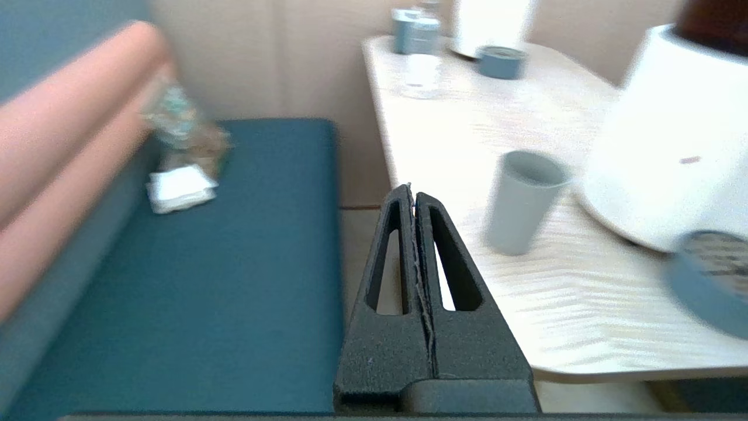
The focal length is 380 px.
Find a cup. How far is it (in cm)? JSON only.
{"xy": [522, 202], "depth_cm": 41.8}
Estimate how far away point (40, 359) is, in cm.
70.8
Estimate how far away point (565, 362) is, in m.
0.366
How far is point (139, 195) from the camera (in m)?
1.078
